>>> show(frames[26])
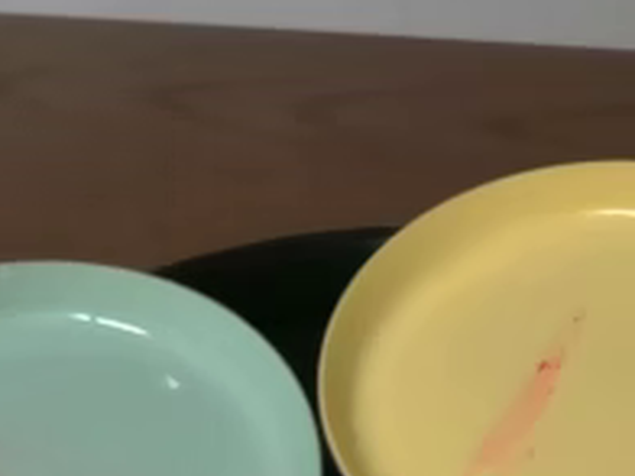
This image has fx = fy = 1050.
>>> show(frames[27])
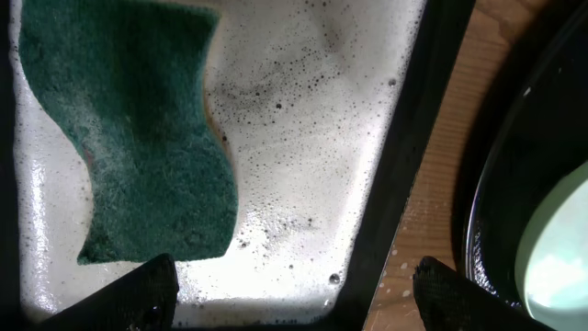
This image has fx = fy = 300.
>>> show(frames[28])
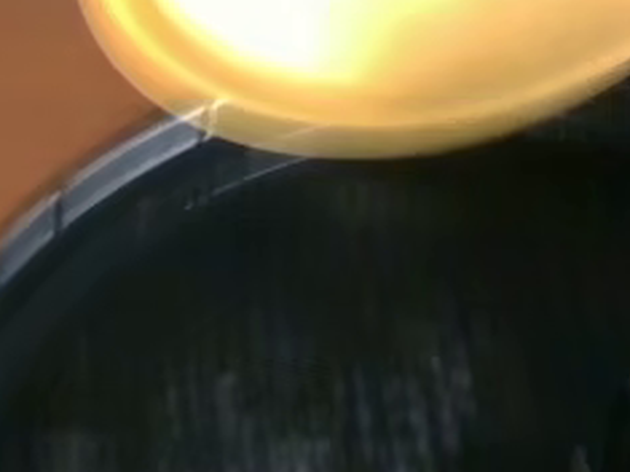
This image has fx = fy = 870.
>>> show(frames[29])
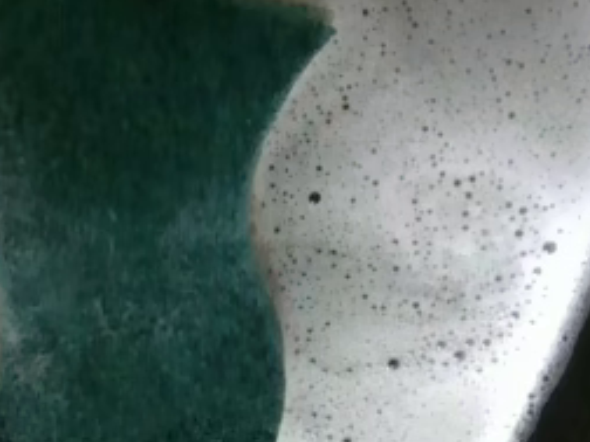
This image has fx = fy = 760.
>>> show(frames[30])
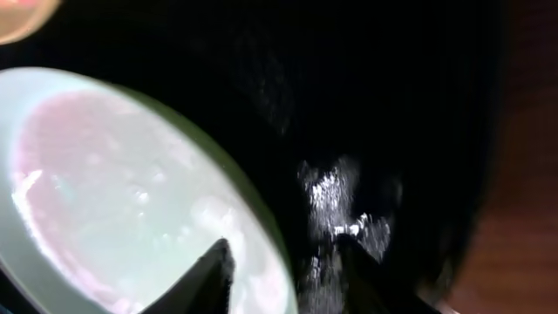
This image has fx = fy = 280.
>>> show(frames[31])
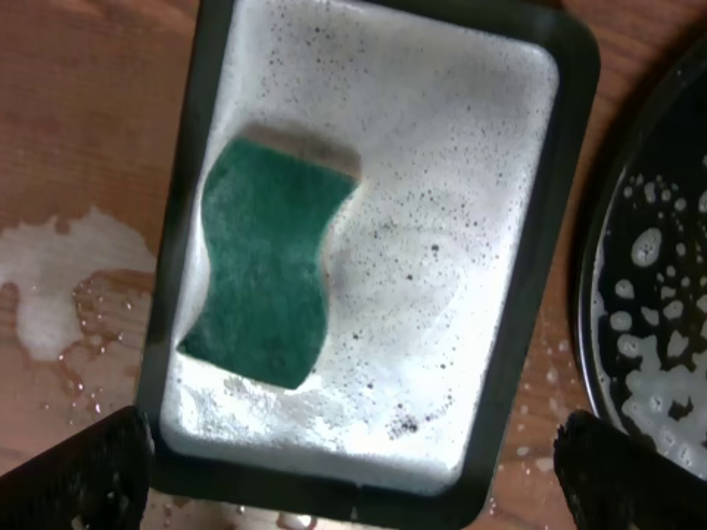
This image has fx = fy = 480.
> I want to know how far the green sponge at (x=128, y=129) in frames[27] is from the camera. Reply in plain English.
The green sponge at (x=128, y=129) in frames[27] sits about 13.5 cm away.
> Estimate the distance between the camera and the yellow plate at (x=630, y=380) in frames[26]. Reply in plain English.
Maybe 33.4 cm.
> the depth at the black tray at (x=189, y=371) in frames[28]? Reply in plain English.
I'd say 24.7 cm.
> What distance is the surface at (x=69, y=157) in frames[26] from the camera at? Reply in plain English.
Estimated at 54.3 cm.
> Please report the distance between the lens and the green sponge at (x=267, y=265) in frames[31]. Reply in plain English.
23.8 cm from the camera.
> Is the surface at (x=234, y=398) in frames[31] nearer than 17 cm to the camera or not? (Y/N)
N
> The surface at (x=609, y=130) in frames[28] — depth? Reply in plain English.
Close to 22.4 cm.
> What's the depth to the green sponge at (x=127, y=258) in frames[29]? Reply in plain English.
16.6 cm, roughly.
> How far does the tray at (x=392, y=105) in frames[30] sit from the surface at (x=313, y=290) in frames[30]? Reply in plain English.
8.8 cm or so.
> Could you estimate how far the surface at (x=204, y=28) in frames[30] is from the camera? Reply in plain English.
The camera is 9.5 cm from the surface at (x=204, y=28) in frames[30].
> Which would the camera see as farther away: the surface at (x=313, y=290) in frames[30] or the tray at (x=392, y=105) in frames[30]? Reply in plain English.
The surface at (x=313, y=290) in frames[30] is further away.
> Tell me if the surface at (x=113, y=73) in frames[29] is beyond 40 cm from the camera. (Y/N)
N
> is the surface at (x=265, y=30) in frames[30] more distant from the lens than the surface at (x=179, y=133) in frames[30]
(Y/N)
N
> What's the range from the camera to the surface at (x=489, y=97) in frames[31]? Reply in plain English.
Close to 25.3 cm.
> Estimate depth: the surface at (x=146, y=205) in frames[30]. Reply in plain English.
About 13.1 cm from the camera.
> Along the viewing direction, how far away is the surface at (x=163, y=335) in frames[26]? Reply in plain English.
Around 37.1 cm.
